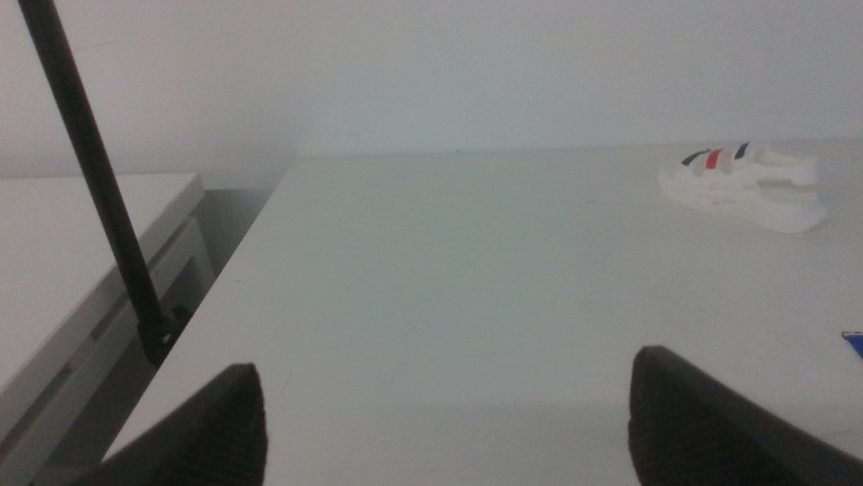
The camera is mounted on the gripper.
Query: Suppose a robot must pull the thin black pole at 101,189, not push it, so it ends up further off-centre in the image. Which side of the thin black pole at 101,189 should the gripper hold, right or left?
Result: left
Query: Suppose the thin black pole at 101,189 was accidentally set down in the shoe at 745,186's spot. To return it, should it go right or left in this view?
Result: left
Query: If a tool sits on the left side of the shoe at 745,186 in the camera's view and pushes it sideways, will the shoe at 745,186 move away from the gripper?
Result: yes
